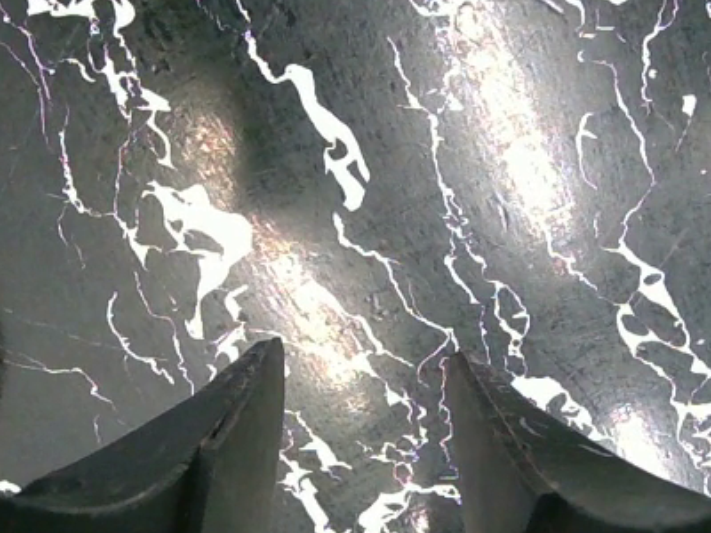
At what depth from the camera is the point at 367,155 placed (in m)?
0.236

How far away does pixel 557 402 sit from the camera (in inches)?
10.92

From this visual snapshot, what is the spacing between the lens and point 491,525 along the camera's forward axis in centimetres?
10.3

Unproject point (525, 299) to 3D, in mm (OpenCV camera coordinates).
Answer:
(64, 12, 260)

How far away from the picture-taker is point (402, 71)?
8.96 inches

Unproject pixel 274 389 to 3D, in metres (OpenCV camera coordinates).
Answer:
(-0.016, 0.024, 0.135)

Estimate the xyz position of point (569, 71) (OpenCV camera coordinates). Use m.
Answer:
(0.072, -0.066, 0.232)

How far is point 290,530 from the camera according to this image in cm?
28.8

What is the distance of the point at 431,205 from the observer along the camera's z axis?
0.244 m

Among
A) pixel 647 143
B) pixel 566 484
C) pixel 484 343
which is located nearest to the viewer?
pixel 566 484

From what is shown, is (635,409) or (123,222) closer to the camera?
(123,222)

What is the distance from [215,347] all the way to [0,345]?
7.5 cm

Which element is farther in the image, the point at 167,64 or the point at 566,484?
the point at 167,64

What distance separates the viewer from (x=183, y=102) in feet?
0.739

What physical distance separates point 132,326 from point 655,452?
0.721 feet

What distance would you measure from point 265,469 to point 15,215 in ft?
0.512

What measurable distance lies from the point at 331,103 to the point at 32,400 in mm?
154

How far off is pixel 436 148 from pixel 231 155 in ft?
0.226

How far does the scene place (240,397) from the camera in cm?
10.7

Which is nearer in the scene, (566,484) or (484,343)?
(566,484)

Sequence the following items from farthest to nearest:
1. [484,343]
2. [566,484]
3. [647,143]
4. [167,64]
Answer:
[484,343] → [647,143] → [167,64] → [566,484]

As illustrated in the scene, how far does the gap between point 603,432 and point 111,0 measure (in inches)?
9.59

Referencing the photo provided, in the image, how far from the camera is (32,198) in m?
0.232
